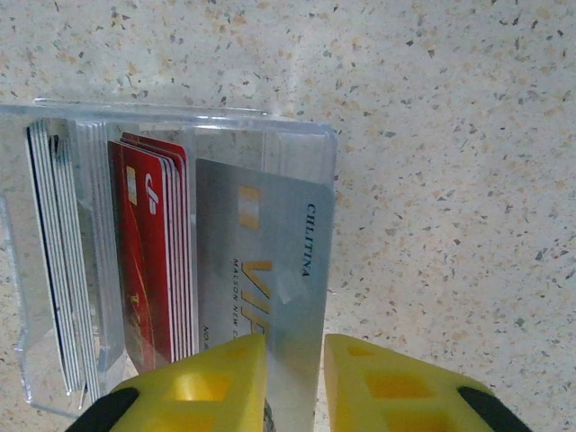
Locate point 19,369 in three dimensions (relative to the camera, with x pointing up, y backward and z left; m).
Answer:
(-0.077, -0.178, 0.138)

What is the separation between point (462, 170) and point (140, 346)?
5.28 inches

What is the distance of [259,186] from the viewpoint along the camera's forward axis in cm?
9.0

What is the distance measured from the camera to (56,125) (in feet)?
0.302

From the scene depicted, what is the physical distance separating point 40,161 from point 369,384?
9.8cm

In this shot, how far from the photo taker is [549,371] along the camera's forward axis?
0.159 meters

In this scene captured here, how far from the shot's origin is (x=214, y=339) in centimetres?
11.5

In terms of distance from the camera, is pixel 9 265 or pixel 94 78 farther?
pixel 9 265

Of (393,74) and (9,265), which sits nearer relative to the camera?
(393,74)

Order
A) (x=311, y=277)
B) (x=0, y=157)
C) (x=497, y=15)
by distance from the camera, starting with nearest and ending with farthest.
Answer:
(x=311, y=277) → (x=497, y=15) → (x=0, y=157)

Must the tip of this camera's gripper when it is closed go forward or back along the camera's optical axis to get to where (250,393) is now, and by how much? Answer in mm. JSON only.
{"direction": "back", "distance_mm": 29}

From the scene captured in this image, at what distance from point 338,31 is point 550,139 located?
0.089m

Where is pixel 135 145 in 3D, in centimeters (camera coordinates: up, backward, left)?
(2.1, -10.0, 4.4)

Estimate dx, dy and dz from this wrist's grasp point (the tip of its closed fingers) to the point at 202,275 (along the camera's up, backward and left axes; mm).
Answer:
(17, -20, 29)

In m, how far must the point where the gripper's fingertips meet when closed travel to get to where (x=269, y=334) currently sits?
0.009

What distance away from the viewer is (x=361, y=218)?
0.144m

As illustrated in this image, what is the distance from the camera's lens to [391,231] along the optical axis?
0.476 feet

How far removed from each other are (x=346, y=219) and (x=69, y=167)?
0.098 meters

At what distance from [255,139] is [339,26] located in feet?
0.165

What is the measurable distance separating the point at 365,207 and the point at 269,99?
0.186ft

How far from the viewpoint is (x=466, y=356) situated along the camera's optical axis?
16.0 cm

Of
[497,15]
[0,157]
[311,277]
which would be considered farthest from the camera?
[0,157]

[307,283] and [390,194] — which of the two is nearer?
[307,283]

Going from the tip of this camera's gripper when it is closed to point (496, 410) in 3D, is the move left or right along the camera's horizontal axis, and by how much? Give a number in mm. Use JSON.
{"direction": "right", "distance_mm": 32}

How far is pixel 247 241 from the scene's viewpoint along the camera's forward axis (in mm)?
97

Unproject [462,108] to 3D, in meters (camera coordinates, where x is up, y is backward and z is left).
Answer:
(0.041, -0.130, -0.064)

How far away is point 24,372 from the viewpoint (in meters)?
0.178
